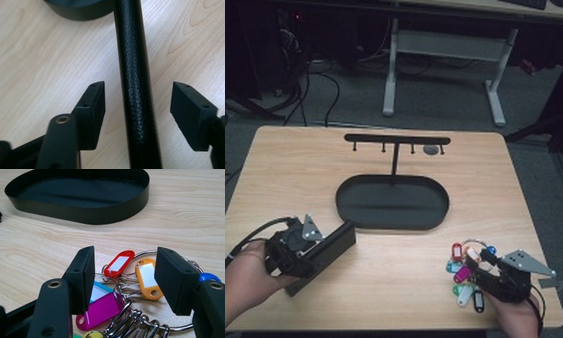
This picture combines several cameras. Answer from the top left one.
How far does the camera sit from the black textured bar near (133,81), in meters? It's roughly 0.087 meters from the lens.
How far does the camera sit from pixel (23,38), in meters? It's roughly 0.243 meters from the lens.
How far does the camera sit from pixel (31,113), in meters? It's roughly 0.220 meters from the lens.
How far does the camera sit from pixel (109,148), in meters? It's roughly 0.190 meters from the lens.
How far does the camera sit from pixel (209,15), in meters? It's roughly 0.185 meters from the lens.
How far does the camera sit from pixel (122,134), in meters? It's roughly 0.189 meters from the lens.
